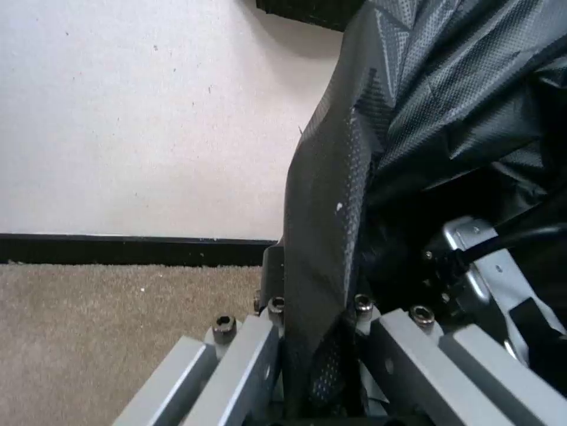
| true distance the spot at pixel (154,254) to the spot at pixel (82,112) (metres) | 0.23 |
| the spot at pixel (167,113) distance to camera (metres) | 0.45 |
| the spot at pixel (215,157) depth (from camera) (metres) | 0.50 |
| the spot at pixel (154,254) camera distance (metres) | 0.58 |
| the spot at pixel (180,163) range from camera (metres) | 0.50 |
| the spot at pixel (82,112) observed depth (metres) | 0.43 |
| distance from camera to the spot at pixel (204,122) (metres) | 0.47 |
